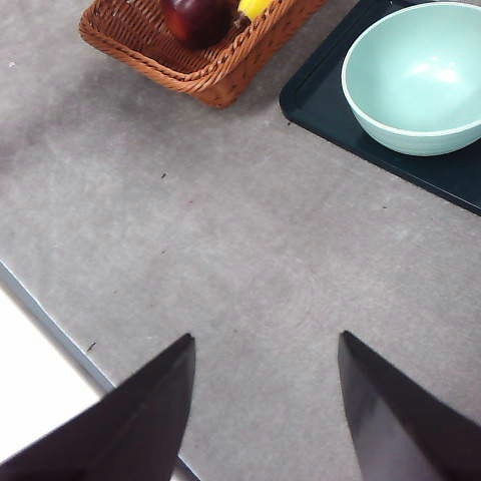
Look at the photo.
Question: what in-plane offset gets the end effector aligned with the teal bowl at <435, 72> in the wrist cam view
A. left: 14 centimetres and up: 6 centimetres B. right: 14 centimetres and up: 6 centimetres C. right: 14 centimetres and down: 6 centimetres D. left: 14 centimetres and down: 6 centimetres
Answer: B

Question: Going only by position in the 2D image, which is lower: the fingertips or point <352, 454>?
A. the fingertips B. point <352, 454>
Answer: B

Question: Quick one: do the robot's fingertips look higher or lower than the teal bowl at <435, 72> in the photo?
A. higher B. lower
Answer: B

